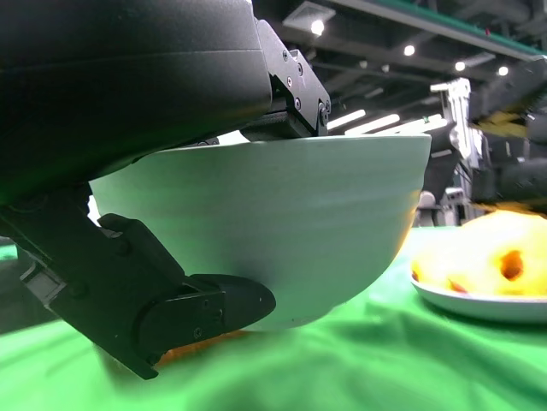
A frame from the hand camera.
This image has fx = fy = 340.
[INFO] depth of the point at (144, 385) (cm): 25.9
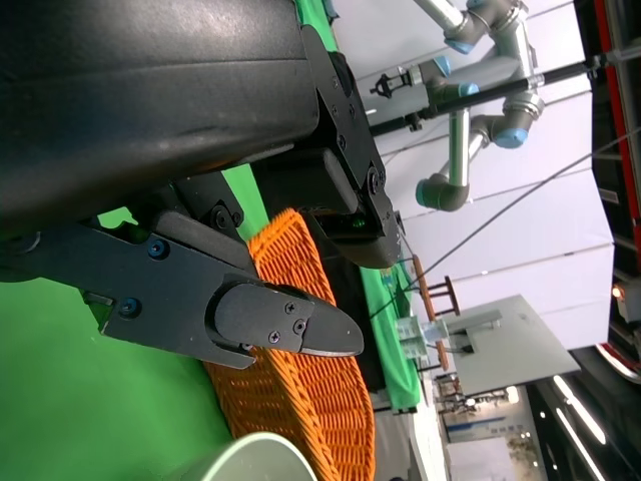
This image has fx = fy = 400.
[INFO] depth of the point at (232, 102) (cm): 7.1
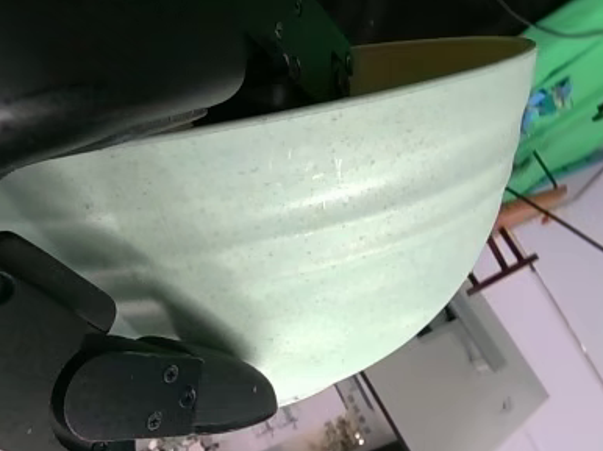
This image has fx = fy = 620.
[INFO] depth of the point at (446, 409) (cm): 116.1
